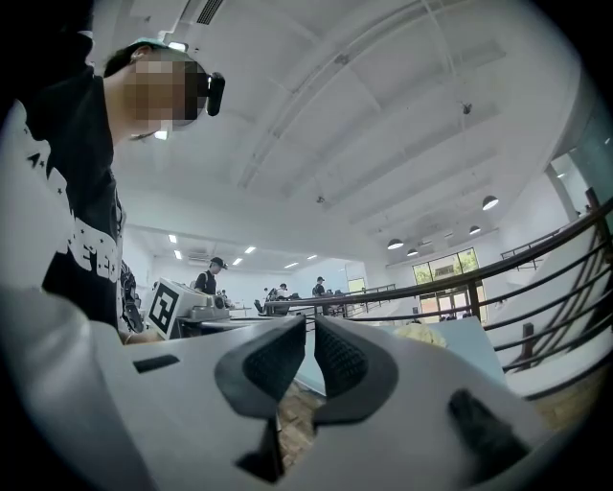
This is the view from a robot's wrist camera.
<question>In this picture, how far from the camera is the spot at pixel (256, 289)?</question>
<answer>666 centimetres</answer>
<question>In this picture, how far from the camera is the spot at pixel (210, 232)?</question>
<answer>252 centimetres</answer>
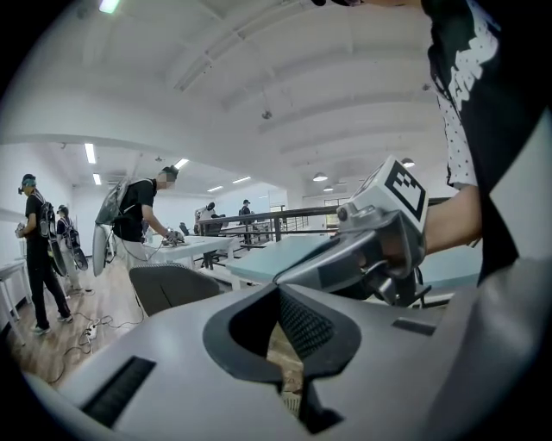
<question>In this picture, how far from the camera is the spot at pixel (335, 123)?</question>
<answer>358 centimetres</answer>
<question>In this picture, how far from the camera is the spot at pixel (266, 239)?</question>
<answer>583 centimetres</answer>
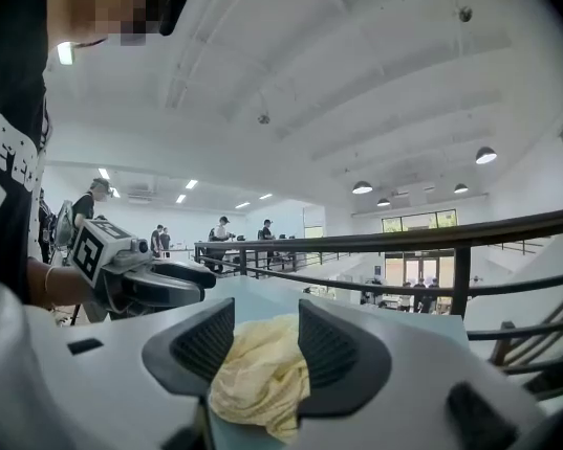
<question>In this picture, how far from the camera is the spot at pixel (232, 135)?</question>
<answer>331 centimetres</answer>
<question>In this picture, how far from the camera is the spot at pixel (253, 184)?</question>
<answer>374 centimetres</answer>
